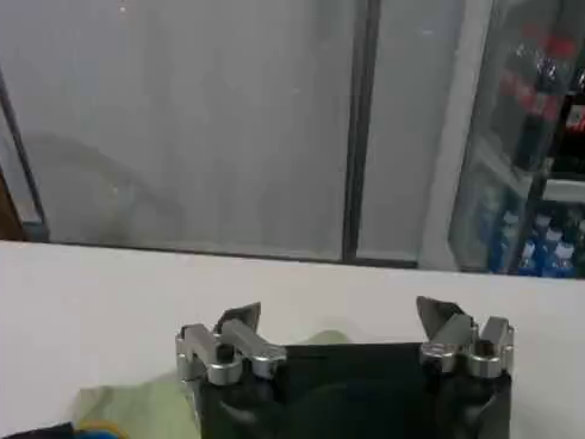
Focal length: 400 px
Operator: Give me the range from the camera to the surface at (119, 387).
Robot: 9.7in
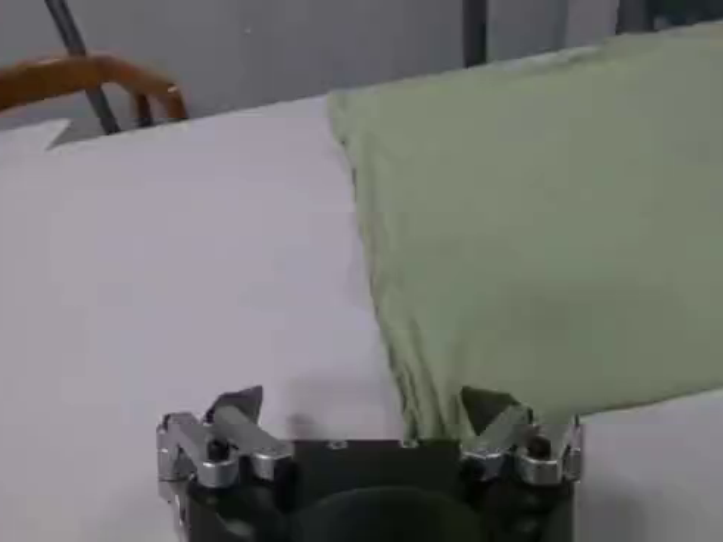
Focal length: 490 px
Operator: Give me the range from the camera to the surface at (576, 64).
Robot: 22.1in
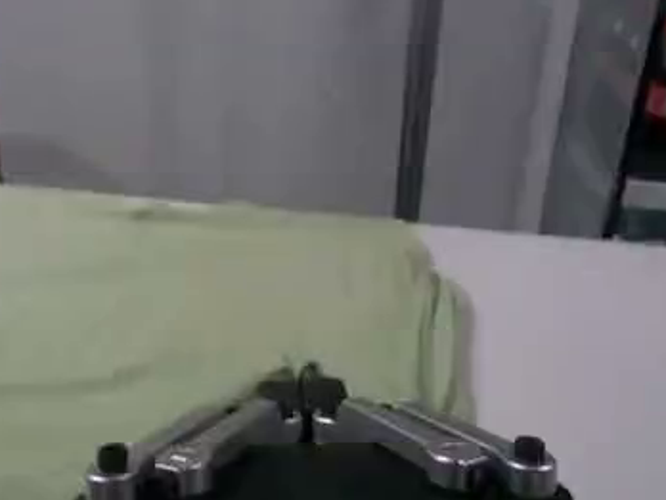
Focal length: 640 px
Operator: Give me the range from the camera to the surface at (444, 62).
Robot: 61.3in
